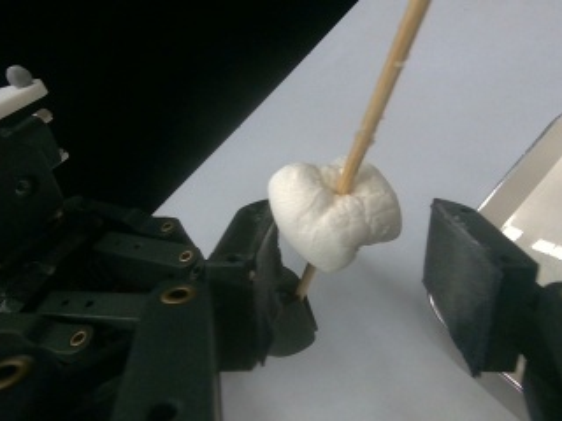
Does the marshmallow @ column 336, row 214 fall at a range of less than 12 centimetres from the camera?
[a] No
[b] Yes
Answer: [b] Yes
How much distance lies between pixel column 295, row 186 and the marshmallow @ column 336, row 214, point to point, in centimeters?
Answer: 1.0 centimetres.
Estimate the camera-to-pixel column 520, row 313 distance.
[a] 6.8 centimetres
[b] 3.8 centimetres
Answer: [a] 6.8 centimetres
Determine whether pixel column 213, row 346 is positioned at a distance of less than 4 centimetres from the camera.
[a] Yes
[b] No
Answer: [b] No
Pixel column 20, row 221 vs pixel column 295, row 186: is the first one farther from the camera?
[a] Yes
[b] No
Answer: [a] Yes
